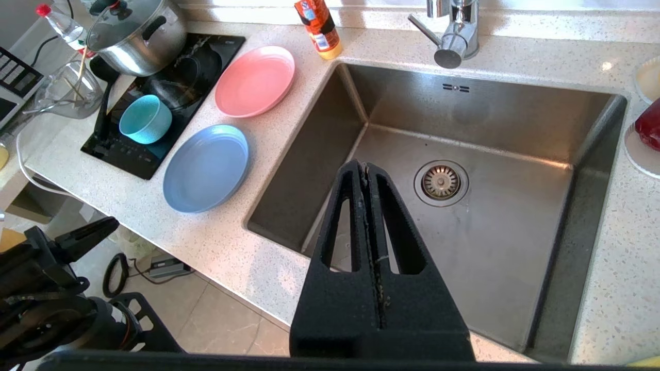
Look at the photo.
- am i right that the surface at [360, 95] is further from camera than the surface at [437, 26]
- yes
- Depth estimate for the surface at [243, 28], please.
- 87.2 centimetres
- Taking the surface at [221, 150] as the reference, how far behind it is the surface at [54, 78] in depth?
- 24.4 centimetres
- Does the surface at [185, 52] appear deeper in the image than the surface at [488, 177]?
- yes
- Give the 3D distance separating the surface at [221, 150] and the surface at [243, 28].
- 38.6 centimetres
